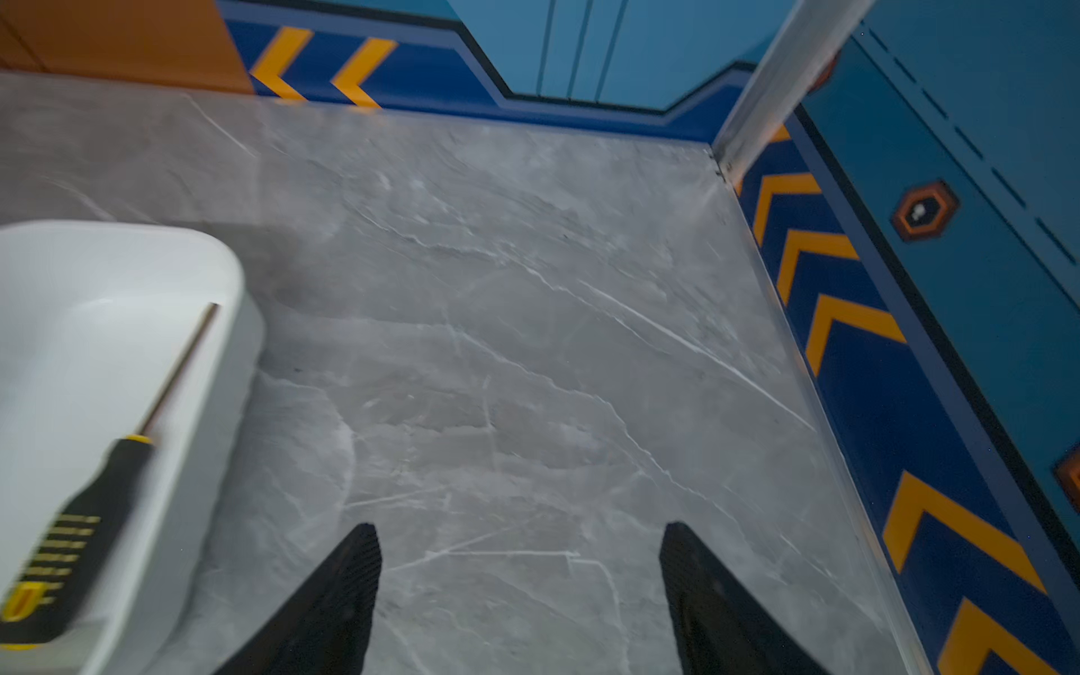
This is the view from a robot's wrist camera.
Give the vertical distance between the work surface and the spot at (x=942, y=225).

10.4 centimetres

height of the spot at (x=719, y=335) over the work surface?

0.0 centimetres

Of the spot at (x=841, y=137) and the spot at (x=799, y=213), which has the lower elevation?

the spot at (x=799, y=213)

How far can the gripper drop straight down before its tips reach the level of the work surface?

17.3 centimetres

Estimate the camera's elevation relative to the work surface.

27.9 centimetres

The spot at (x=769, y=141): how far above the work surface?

2.6 centimetres

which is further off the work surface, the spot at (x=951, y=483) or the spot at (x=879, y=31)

the spot at (x=879, y=31)

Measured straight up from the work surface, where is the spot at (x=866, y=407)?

0.0 centimetres

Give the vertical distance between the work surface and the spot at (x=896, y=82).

13.5 centimetres

